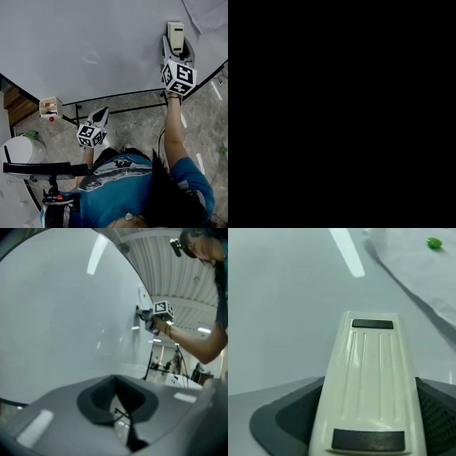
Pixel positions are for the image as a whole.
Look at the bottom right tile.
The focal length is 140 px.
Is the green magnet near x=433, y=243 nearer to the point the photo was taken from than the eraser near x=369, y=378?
No.

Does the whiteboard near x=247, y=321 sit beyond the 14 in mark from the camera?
No.

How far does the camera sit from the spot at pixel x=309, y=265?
18.9 cm.

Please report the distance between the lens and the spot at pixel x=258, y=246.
23.6 cm.

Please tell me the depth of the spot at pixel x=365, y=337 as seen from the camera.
10.1 cm.

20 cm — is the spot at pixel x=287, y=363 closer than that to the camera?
Yes.

